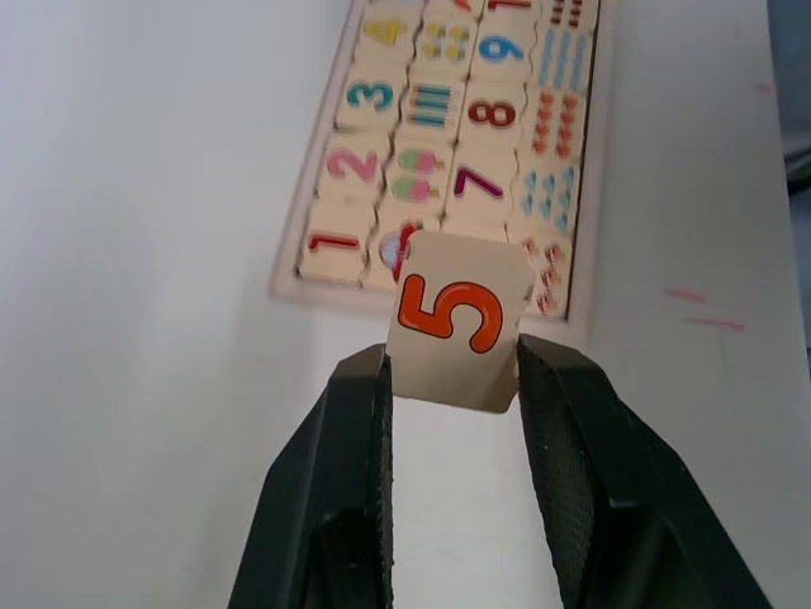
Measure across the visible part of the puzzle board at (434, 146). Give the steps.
Real size ≈ 12.8 cm
Opposite edges: (315, 127), (600, 174)
Size in the image = √((600 - 315)² + (174 - 127)²) = 289 px
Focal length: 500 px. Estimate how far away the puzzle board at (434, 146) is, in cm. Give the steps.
Depth = focal length · real size / size in the image = 500 · 12.8 / 289 = 22.1 cm
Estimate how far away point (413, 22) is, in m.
0.239
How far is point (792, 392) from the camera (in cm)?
18.8
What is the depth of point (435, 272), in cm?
10.1
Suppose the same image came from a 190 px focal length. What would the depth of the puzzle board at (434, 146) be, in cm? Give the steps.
Depth = focal length · real size / size in the image = 190 · 12.8 / 289 = 8.4 cm
